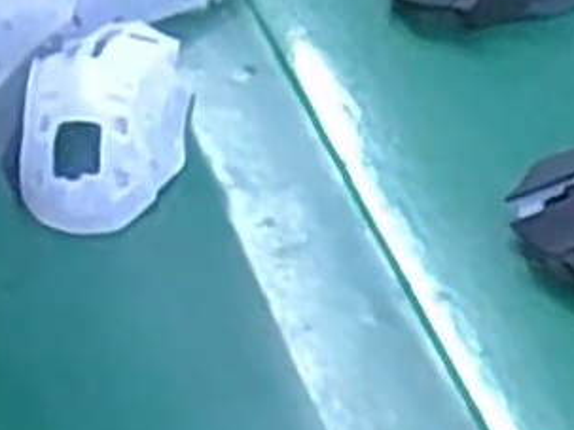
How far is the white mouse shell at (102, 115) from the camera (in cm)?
54.4
